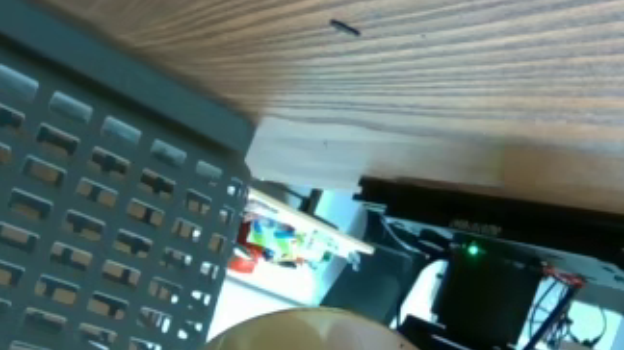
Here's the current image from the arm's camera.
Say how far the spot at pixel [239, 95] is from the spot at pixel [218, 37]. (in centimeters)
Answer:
10.0
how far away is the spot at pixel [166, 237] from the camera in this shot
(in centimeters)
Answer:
44.4
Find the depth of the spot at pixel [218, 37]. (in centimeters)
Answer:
32.0
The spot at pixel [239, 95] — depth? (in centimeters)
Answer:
41.9
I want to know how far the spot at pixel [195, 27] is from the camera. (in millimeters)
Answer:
322
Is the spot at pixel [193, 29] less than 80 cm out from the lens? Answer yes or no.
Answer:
Yes
